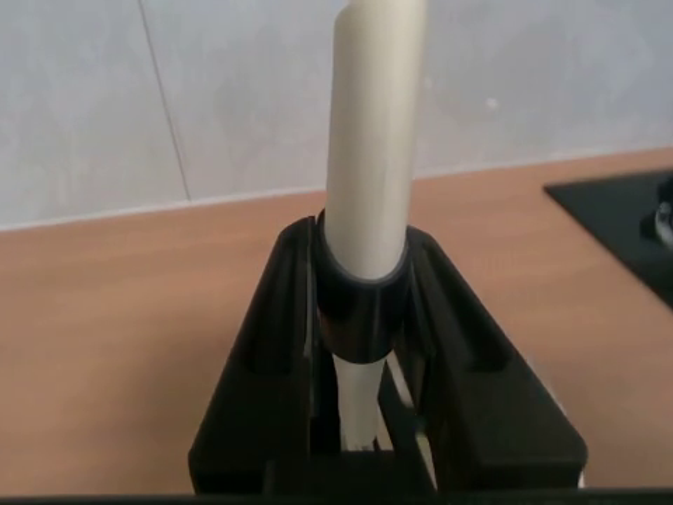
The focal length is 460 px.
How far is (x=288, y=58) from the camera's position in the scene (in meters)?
0.567

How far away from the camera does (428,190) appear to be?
2.214ft

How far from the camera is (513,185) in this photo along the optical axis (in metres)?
0.687

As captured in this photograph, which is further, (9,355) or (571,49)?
(571,49)

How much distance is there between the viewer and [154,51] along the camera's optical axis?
0.529 metres

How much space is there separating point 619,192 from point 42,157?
0.800 m

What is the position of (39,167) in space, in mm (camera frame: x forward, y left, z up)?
(587, 391, 112)

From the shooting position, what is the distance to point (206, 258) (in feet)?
1.768

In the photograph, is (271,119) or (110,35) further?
(271,119)

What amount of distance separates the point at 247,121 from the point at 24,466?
44.9 centimetres

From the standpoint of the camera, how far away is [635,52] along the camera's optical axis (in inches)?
26.50

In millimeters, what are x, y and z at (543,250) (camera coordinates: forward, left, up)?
(570, -255, 3)

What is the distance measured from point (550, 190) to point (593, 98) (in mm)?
172

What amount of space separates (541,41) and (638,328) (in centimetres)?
39.7

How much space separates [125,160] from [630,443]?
0.640m

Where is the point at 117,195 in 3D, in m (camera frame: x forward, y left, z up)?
(0.633, 0.310, 0.080)

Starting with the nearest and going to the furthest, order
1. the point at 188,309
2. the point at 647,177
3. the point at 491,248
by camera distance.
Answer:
1. the point at 188,309
2. the point at 491,248
3. the point at 647,177

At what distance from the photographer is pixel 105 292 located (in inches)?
19.33

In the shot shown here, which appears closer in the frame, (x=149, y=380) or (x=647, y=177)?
(x=149, y=380)

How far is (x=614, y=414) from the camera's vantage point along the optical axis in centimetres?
39.9

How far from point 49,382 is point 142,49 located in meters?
0.376

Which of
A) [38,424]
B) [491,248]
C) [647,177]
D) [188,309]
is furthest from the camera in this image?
[647,177]

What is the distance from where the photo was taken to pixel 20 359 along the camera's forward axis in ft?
1.374
